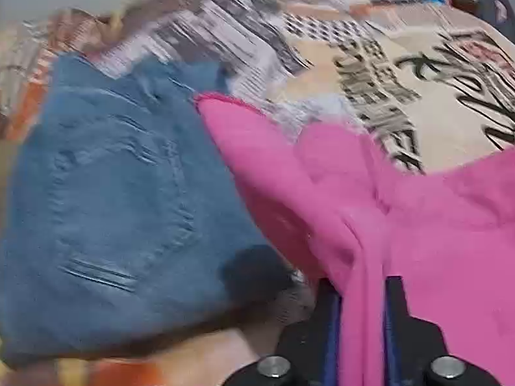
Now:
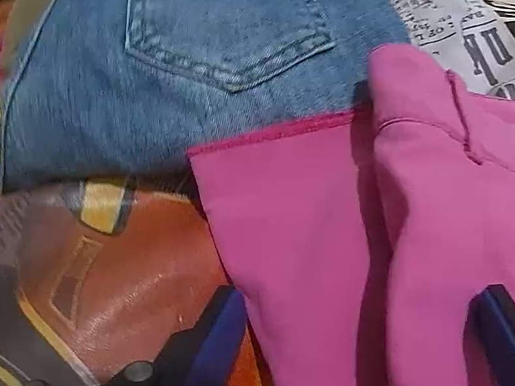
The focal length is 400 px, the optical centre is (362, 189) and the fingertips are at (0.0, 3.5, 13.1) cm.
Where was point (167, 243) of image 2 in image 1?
out of view
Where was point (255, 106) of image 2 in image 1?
[149, 299]
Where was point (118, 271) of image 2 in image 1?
out of view
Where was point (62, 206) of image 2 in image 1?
[48, 376]
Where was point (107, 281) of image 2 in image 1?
out of view
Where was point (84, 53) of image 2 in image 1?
[32, 271]
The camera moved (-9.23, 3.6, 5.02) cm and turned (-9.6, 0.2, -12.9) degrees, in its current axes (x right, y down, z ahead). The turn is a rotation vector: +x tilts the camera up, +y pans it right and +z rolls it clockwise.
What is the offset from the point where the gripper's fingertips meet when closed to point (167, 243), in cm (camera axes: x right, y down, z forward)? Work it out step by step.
Match in image 1: out of view, so can't triangulate
Depth by eye: about 15.4 cm
Right of the camera: about -8.3 cm
Down from the camera: about 2.3 cm
Offset = (right, down, depth) - fingertips = (-8.3, 2.3, 15.4) - (0.0, 3.5, 13.1) = (-8.3, -1.2, 2.3) cm
Between the fingers? no
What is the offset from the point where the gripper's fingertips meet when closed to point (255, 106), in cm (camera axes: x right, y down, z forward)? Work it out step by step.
Match in image 1: (149, 299)
Lens distortion: too large to triangulate
Depth by eye: about 16.7 cm
Right of the camera: about -4.6 cm
Down from the camera: about -3.6 cm
Offset = (right, down, depth) - fingertips = (-4.6, -3.6, 16.7) - (0.0, 3.5, 13.1) = (-4.6, -7.1, 3.6) cm
Between the fingers? no
